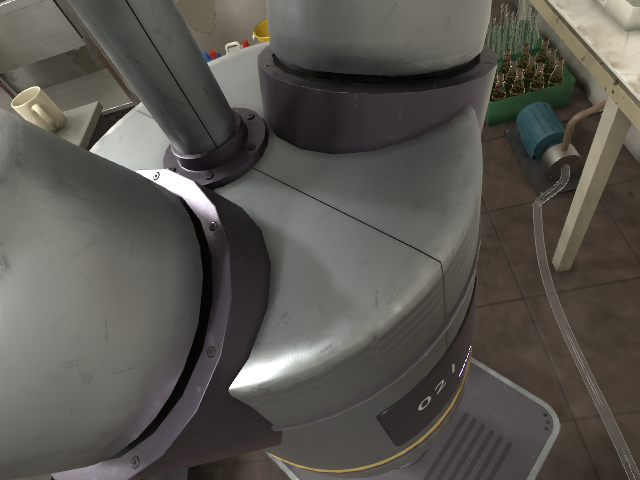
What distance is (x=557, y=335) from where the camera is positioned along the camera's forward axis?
1.33 meters

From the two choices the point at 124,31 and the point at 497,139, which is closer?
the point at 124,31

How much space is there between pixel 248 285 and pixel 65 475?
0.14m

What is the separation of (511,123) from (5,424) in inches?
83.33

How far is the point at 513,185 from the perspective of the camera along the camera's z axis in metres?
1.71

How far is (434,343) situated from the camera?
11.01 inches

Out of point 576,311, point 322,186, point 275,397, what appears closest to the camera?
point 275,397

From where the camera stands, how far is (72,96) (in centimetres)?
288.5

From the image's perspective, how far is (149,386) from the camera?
183 millimetres

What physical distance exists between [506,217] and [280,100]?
5.065 ft

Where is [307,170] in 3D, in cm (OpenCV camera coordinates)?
(-0.9, -4.9, 28.8)

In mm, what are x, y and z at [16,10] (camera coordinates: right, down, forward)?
(-1568, -1186, 2112)

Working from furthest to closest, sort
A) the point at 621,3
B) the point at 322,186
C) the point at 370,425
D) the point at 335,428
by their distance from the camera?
the point at 621,3 → the point at 370,425 → the point at 335,428 → the point at 322,186

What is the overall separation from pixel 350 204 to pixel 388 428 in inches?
8.12

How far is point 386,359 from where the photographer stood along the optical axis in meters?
0.24

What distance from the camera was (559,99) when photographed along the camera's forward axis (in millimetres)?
1835

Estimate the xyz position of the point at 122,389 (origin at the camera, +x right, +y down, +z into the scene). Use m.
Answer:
(-0.084, 0.063, 0.173)

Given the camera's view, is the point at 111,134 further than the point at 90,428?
Yes

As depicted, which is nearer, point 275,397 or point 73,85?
point 275,397

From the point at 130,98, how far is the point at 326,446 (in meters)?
2.76

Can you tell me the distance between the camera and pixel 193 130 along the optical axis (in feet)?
0.93

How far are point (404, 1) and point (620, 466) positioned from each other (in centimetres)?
137.5

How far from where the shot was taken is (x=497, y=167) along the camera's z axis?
178.4 centimetres
